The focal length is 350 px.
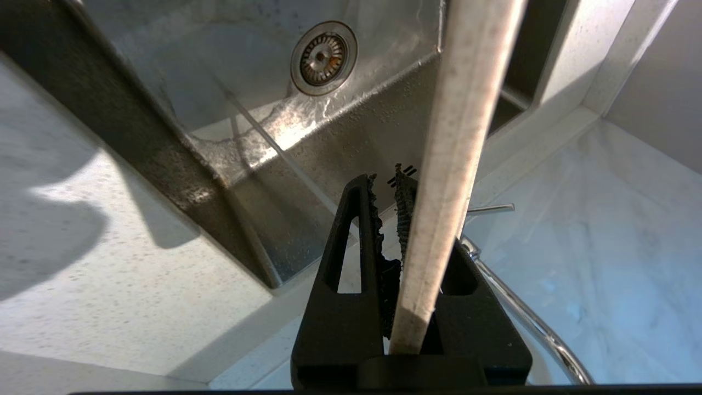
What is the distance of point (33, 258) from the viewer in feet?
0.762

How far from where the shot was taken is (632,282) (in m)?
0.520

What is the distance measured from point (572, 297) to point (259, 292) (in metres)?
0.458

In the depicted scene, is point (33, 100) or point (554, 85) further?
point (554, 85)

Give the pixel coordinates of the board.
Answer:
(449, 164)

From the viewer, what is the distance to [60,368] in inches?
11.77

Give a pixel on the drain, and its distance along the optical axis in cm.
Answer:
(323,58), 54.4 cm

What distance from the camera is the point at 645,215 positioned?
564 mm

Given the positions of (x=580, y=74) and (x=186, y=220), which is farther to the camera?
(x=580, y=74)

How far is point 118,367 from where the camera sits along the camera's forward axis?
36.6 centimetres

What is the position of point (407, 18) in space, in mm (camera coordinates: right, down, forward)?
(95, -297, 577)

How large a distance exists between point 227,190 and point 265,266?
0.487 ft

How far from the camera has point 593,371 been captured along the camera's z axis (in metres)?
0.474

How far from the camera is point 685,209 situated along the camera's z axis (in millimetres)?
559

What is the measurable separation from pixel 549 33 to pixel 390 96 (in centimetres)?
25.5

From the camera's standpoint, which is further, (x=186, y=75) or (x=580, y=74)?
(x=580, y=74)

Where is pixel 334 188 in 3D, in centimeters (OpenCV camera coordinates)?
(-2.5, -1.6, 54.5)

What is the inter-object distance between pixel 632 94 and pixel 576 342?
1.516 ft

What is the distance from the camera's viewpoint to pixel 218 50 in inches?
17.41
